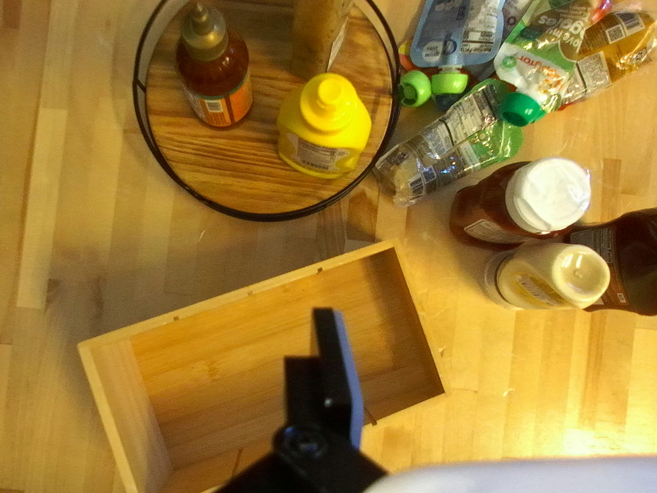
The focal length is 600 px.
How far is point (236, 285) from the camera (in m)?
0.575
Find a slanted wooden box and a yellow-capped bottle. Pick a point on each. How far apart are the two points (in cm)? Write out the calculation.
Slanted wooden box: at (187, 368), depth ~ 56.3 cm
Yellow-capped bottle: at (324, 120), depth ~ 41.4 cm
Offset across the image ~ 22.3 cm
Depth offset = 56.3 - 41.4 = 14.9 cm
Distance = sqrt(offset across the image**2 + depth offset**2) = sqrt(22.3**2 + 14.9**2) = 26.8 cm
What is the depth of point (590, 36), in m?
0.547
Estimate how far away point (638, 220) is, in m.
0.460
